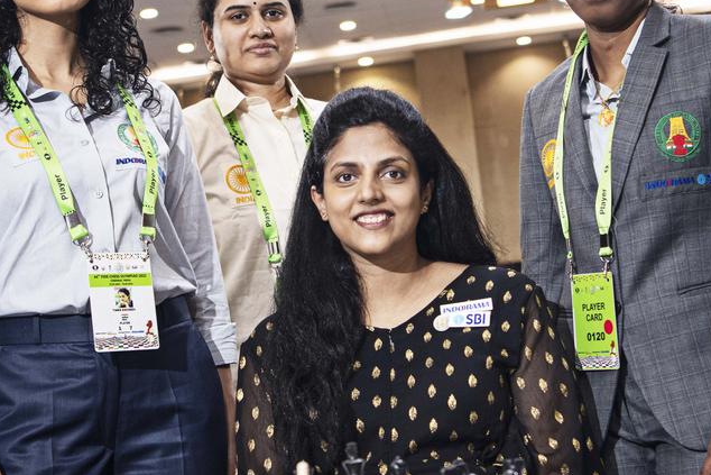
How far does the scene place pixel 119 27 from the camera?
224 cm

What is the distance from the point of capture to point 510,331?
6.15 feet

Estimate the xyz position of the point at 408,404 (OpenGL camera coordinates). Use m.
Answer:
(0.08, -0.25, -1.85)

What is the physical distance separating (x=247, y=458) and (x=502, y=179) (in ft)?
45.4

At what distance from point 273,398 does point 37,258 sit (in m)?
0.44

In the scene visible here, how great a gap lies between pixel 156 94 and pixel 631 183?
33.6 inches

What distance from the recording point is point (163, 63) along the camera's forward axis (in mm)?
14538

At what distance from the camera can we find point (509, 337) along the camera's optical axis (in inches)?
73.6

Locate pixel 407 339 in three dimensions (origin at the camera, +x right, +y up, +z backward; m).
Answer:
(0.08, -0.16, -1.92)

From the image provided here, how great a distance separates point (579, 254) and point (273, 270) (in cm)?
82

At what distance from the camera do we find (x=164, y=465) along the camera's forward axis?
196cm

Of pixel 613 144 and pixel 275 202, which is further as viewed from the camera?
pixel 275 202

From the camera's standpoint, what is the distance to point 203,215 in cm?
234

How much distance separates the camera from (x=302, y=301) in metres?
1.99

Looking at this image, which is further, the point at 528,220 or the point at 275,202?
the point at 275,202

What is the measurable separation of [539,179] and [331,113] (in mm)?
463

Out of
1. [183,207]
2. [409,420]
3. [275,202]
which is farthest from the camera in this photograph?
[275,202]

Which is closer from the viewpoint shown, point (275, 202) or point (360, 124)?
point (360, 124)

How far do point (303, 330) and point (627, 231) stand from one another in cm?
60

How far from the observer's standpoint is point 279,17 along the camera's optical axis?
9.79ft

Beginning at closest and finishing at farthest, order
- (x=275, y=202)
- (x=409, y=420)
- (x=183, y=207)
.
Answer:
1. (x=409, y=420)
2. (x=183, y=207)
3. (x=275, y=202)

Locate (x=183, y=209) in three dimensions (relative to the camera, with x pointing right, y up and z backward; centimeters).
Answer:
(-31, 5, -229)

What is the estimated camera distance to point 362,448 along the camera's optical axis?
186cm
